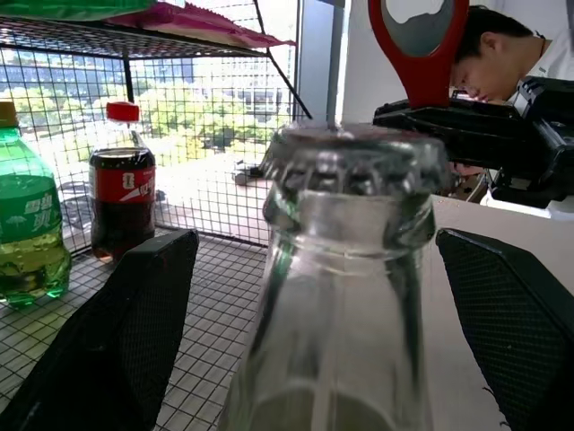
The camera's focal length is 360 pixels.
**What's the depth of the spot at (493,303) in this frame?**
It's 73 millimetres away.

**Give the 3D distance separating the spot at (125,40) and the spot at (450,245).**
They're about 267 millimetres apart.

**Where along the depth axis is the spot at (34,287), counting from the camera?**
Close to 284 millimetres.

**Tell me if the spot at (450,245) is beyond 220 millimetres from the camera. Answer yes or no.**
no

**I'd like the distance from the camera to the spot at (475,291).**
I'd say 80 millimetres.

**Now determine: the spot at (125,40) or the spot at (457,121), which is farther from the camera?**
I'd go with the spot at (125,40).

